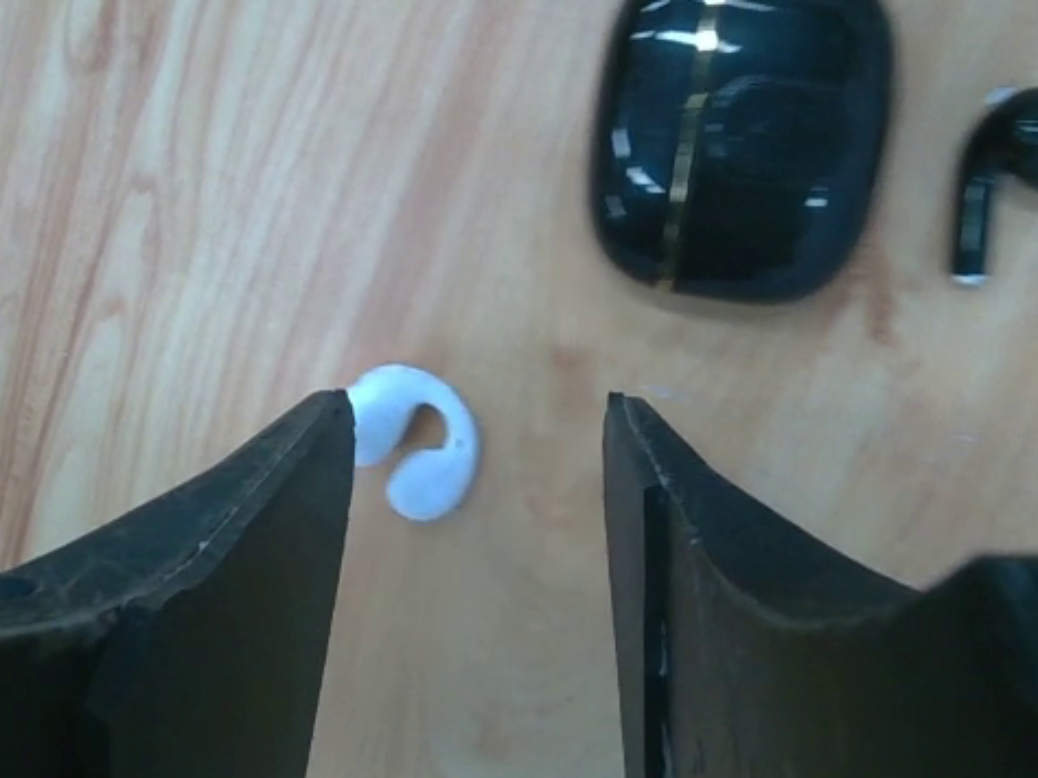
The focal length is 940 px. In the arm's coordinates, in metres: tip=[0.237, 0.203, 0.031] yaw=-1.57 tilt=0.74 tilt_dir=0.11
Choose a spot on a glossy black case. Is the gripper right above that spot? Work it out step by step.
Glossy black case: at (747, 73)
Spot straight below the gripper: (484, 392)
Error right in the picture: about 0.042 m
Error up in the picture: about 0.053 m
Picture right, in the arm's axes = (cos(yaw), sin(yaw)) = (cos(-1.57), sin(-1.57)) = (0.001, -1.000)
Picture up, in the arm's axes = (-sin(yaw), cos(yaw)) = (1.000, 0.001)
Move = error right * picture right + error up * picture up = 0.042 * (0.001, -1.000) + 0.053 * (1.000, 0.001) = (0.053, -0.042) m
Target = tip + move = (0.237, 0.203) + (0.053, -0.042) = (0.290, 0.161) m
Distance to move = sqrt(0.053^2 + (-0.042)^2) = 0.068 m
Lined up (within 0.02 m)? 0.068 >= 0.02, so no
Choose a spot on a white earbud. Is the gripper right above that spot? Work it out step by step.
White earbud: at (425, 489)
Spot straight below the gripper: (484, 392)
Error right in the picture: about -0.011 m
Error up in the picture: about -0.018 m
Picture right, in the arm's axes = (cos(yaw), sin(yaw)) = (cos(-1.57), sin(-1.57)) = (0.001, -1.000)
Picture up, in the arm's axes = (-sin(yaw), cos(yaw)) = (1.000, 0.001)
Move = error right * picture right + error up * picture up = -0.011 * (0.001, -1.000) + (-0.018) * (1.000, 0.001) = (-0.018, 0.011) m
Target = tip + move = (0.237, 0.203) + (-0.018, 0.011) = (0.219, 0.214) m
Distance to move = sqrt((-0.018)^2 + 0.011^2) = 0.021 m
Lined up (within 0.02 m)? 0.021 >= 0.02, so no
